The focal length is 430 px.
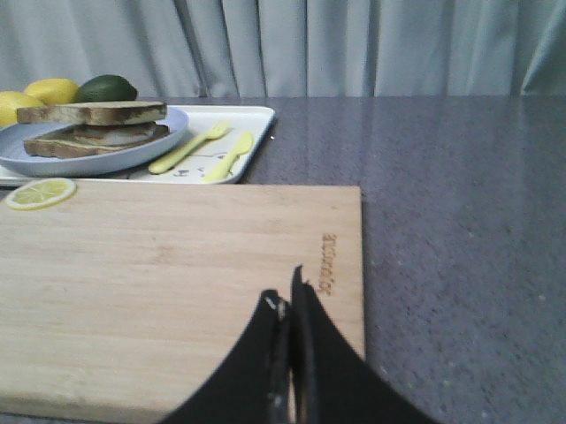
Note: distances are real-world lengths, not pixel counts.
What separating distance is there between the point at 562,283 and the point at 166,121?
484 millimetres

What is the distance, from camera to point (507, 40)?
657 millimetres

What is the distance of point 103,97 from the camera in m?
0.613

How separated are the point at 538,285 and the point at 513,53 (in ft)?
1.637

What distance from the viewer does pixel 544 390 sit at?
0.732 feet

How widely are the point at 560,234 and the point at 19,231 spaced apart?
1.412 ft

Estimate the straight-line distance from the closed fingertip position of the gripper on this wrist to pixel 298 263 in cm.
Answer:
18.2

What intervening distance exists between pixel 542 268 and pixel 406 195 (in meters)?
0.133

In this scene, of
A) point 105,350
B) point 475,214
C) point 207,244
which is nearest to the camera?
point 105,350

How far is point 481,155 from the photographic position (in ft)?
1.608

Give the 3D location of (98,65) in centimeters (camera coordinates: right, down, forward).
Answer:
(-32.0, -24.0, 77.5)

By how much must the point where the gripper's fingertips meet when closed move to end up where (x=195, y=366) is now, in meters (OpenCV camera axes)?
(-0.047, 0.053, 0.110)

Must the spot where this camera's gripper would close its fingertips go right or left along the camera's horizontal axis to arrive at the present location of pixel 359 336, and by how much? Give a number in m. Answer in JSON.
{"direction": "right", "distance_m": 0.040}

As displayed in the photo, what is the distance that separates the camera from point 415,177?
1.466 ft

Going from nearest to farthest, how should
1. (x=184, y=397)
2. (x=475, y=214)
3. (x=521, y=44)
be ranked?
(x=184, y=397) → (x=475, y=214) → (x=521, y=44)

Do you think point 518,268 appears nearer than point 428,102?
Yes

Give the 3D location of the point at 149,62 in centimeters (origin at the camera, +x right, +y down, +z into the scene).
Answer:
(-22.6, -24.3, 76.1)

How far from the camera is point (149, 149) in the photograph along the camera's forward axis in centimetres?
46.5

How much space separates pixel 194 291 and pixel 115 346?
0.184 ft

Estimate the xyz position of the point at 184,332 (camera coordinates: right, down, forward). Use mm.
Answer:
(-54, 74, 247)

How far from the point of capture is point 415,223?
1.212 feet

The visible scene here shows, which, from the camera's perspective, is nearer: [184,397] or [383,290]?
[184,397]

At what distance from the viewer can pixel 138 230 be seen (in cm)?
34.7

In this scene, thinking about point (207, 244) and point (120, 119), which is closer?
point (207, 244)

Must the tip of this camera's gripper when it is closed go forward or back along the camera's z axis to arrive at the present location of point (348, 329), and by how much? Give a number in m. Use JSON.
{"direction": "forward", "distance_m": 0.127}

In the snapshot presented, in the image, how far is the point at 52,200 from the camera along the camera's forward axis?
391mm

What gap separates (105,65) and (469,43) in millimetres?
604
